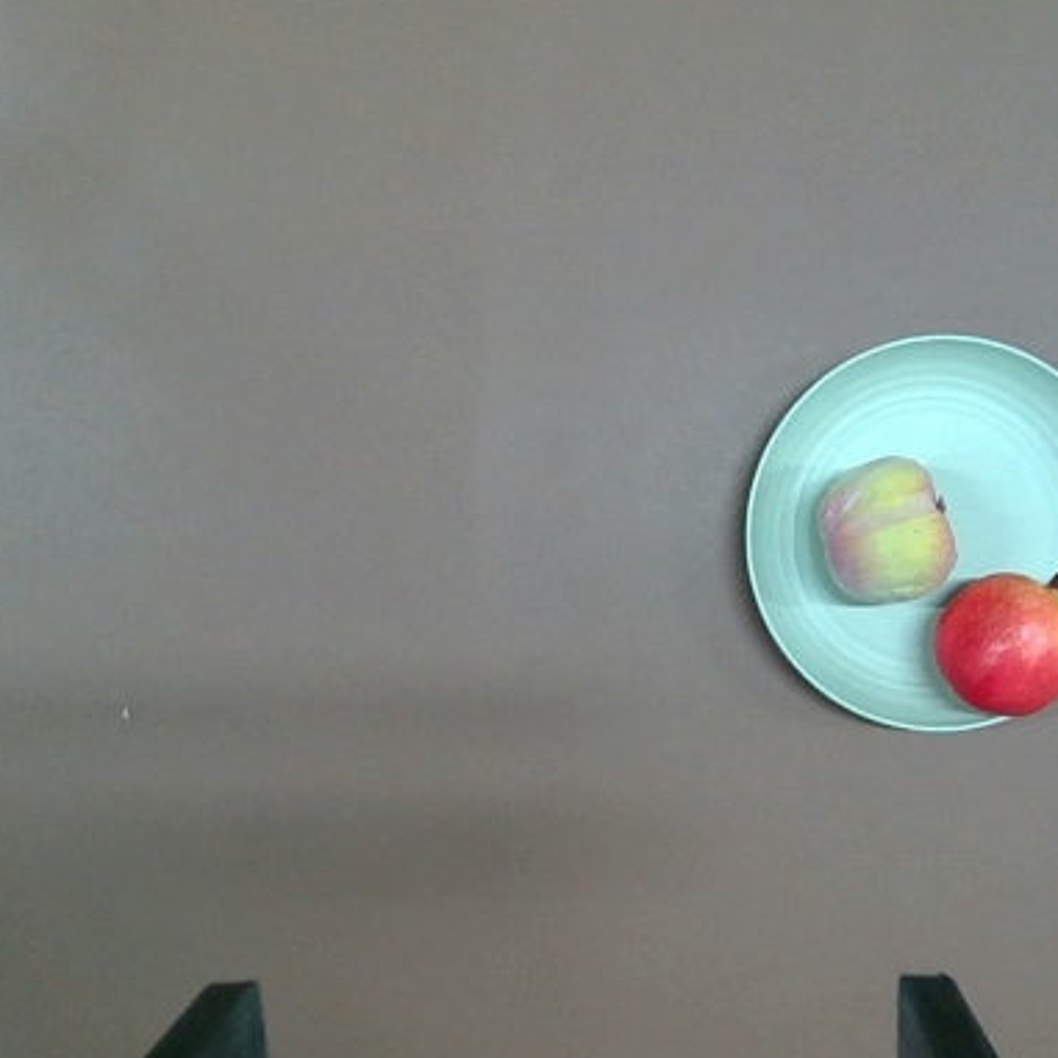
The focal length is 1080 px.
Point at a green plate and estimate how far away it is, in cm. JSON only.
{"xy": [1026, 462], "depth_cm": 63.0}
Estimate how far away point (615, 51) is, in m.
0.617
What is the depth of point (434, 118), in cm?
61.8
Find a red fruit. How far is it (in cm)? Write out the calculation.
Position in the image: (1014, 645)
Edge pixels: (1013, 576), (1013, 715)
Size in the image = 715 − 576 = 139 px
Actual size ≈ 7.6 cm
Distance = focal length × actual size ÷ size in the image = 1080 × 7.6 ÷ 139 = 59.1 cm
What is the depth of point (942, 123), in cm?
62.2
